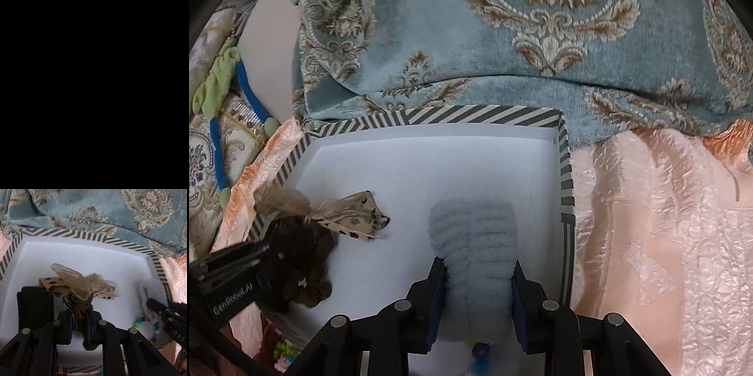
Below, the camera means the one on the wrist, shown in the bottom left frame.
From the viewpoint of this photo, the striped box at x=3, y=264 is 112mm away.
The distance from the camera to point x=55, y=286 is 89mm.
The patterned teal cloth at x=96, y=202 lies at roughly 211mm from the camera.
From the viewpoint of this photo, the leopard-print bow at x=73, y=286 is 95mm away.
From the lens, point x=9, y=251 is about 124mm away.
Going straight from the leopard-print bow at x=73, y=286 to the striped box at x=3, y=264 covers 129mm.
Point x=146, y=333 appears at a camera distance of 155mm.
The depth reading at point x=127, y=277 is 203mm.
